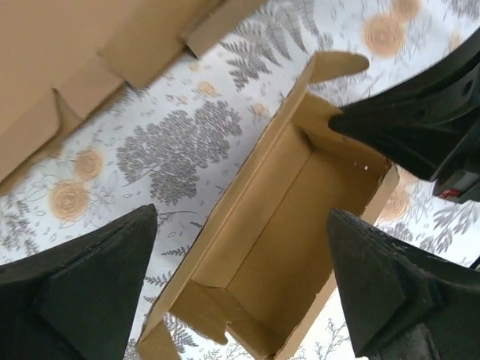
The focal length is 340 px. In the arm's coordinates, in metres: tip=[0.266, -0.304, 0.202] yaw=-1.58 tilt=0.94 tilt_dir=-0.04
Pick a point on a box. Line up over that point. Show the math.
Box: pixel (250, 287)
Where the gripper would land: (235, 206)
Offset right in the picture ≈ 0.016 m
Offset up in the picture ≈ -0.080 m
Picture right, in the arm's axes = (cos(yaw), sin(yaw)) = (cos(-1.58), sin(-1.58)) = (-0.009, -1.000)
Picture up, in the arm's axes = (-sin(yaw), cos(yaw)) = (1.000, -0.009)
Move = offset right × picture right + offset up × picture up = 0.016 × (-0.009, -1.000) + (-0.080) × (1.000, -0.009) = (-0.080, -0.015) m
Goal = tip + move = (0.266, -0.304) + (-0.080, -0.015) = (0.186, -0.319) m
Distance to move = √((-0.080)² + (-0.015)²) = 0.081 m
Lined up before moving (within 0.02 m)? 0.081 ≥ 0.02, so no
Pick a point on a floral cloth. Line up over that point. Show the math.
Floral cloth: pixel (158, 152)
Where the gripper would land: (235, 206)
Offset right in the picture ≈ -0.079 m
Offset up in the picture ≈ 0.054 m
Picture right, in the arm's axes = (cos(yaw), sin(yaw)) = (cos(-1.58), sin(-1.58)) = (-0.009, -1.000)
Picture up, in the arm's axes = (-sin(yaw), cos(yaw)) = (1.000, -0.009)
Move = offset right × picture right + offset up × picture up = -0.079 × (-0.009, -1.000) + 0.054 × (1.000, -0.009) = (0.055, 0.079) m
Goal = tip + move = (0.266, -0.304) + (0.055, 0.079) = (0.321, -0.225) m
Distance to move = √(0.055² + 0.079²) = 0.096 m
Lined up before moving (within 0.02 m)? 0.096 ≥ 0.02, so no
